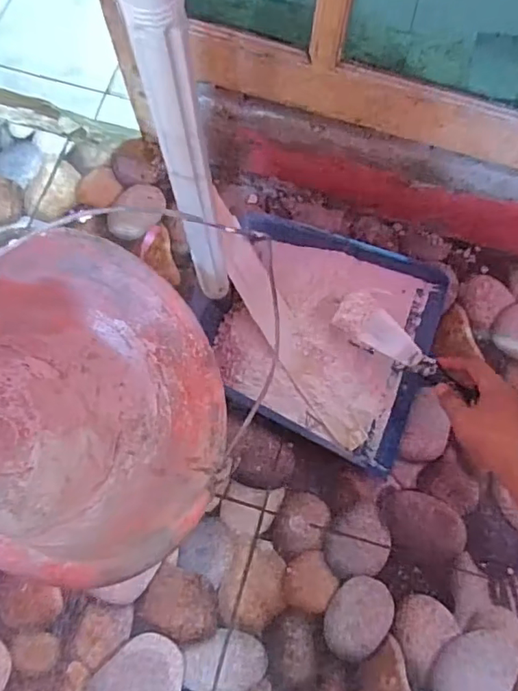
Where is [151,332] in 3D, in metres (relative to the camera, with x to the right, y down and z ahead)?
(-0.095, -0.011, 0.468)

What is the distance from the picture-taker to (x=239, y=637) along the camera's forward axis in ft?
1.891

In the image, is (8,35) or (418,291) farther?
(8,35)

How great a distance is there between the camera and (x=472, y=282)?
699 millimetres

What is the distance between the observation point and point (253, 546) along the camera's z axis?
0.599 m

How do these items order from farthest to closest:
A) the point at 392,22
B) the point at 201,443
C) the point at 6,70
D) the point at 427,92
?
the point at 6,70, the point at 392,22, the point at 427,92, the point at 201,443

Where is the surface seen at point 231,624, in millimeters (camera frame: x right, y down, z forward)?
(-29, 303, 579)

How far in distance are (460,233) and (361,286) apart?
165 mm

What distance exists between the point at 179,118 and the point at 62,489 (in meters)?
0.336

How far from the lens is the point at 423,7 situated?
55.8 centimetres

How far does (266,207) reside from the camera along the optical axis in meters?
0.730

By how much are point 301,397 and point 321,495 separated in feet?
0.374

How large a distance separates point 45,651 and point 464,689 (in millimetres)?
446

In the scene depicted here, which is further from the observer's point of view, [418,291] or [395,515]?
[418,291]

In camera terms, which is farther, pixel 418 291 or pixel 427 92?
pixel 418 291

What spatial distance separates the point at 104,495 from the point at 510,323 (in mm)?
531

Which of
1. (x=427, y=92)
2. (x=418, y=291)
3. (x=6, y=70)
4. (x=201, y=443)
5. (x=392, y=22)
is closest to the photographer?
(x=201, y=443)

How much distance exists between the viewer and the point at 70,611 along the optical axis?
580mm

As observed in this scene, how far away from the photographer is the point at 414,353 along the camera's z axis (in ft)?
1.946

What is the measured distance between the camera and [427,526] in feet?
1.983

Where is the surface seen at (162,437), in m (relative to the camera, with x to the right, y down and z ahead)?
(-0.085, 0.081, 0.472)

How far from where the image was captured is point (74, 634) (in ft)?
1.890

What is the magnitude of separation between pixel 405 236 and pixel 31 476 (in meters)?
0.535
